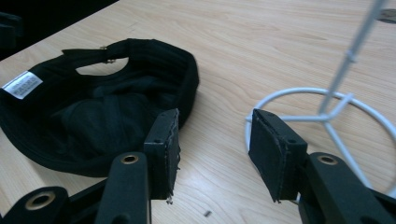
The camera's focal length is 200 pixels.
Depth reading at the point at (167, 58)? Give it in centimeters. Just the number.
24.1

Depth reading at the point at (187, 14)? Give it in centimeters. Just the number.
40.9

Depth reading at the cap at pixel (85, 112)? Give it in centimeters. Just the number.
21.2

